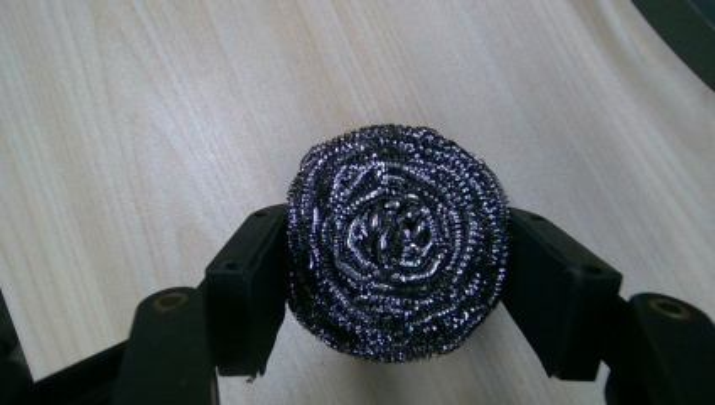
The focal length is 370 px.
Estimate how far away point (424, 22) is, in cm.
12.4
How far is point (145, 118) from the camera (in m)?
0.128
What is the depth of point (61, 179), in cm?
12.9
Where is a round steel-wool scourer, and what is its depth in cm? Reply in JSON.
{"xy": [398, 211], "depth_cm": 7.1}
